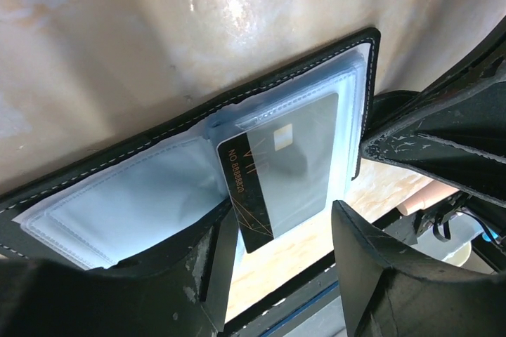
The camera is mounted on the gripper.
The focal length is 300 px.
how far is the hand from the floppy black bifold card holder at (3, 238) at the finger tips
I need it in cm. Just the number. 10.3
